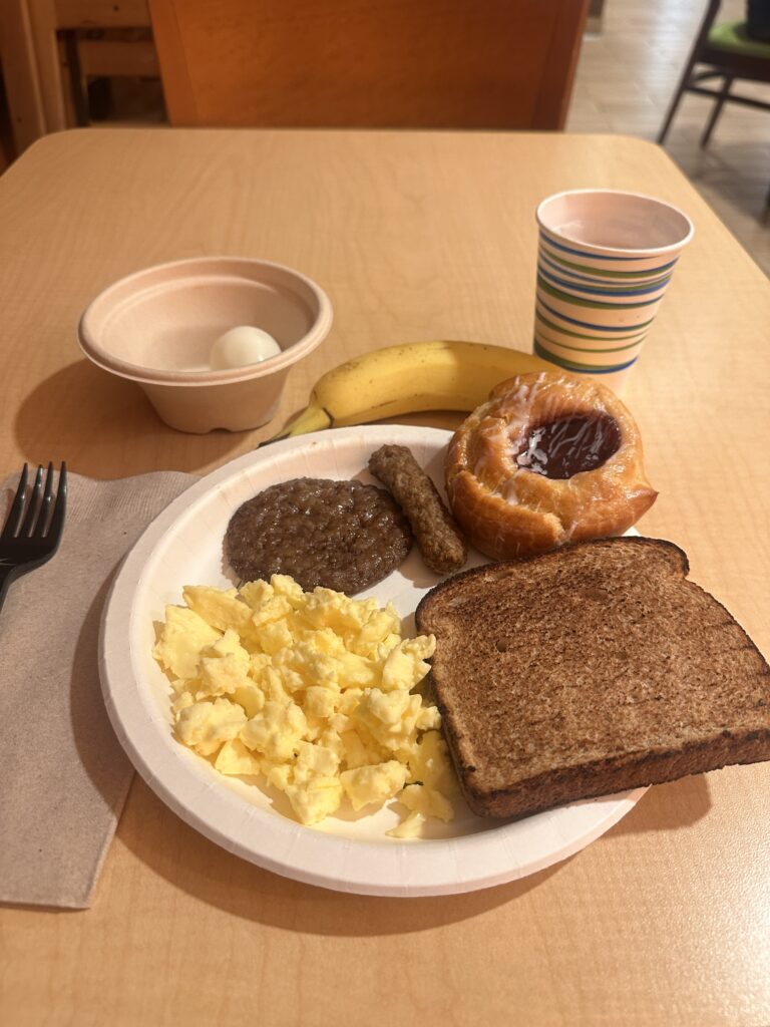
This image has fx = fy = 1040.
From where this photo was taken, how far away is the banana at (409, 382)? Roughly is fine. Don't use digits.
Fifty-four centimetres
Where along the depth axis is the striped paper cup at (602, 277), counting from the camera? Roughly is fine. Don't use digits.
Fifty centimetres
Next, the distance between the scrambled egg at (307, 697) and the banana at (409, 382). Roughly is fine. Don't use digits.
Twenty centimetres
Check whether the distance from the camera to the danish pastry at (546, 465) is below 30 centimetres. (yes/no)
No
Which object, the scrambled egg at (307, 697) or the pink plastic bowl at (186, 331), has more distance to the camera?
The pink plastic bowl
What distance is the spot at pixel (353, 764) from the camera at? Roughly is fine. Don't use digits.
Forty centimetres
